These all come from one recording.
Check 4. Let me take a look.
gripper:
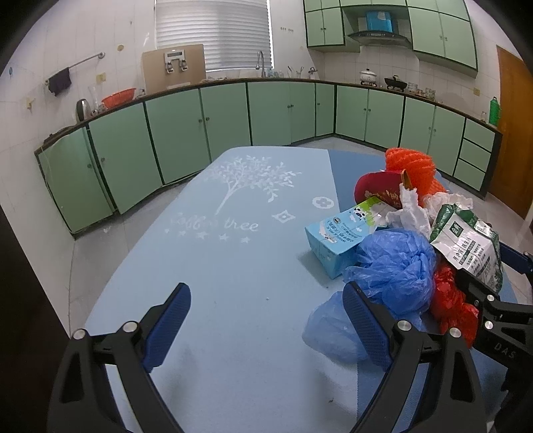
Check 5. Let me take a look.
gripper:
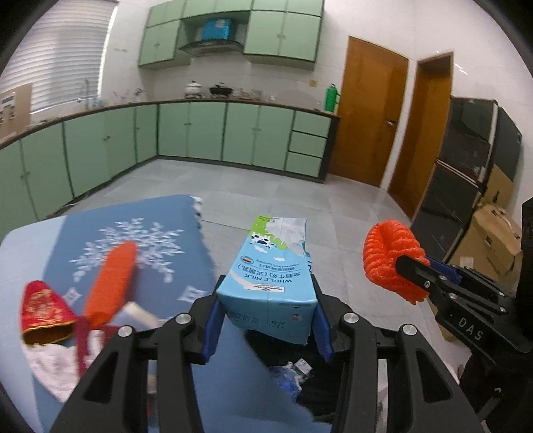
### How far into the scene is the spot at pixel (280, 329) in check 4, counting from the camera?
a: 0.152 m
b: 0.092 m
a

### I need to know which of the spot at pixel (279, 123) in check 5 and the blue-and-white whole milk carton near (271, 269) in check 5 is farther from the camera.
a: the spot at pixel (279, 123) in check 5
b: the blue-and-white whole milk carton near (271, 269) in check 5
a

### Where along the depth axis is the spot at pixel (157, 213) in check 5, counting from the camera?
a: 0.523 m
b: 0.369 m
b

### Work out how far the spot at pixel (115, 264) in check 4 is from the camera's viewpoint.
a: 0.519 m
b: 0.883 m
b

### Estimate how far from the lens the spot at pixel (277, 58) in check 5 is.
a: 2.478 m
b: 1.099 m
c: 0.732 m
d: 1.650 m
d

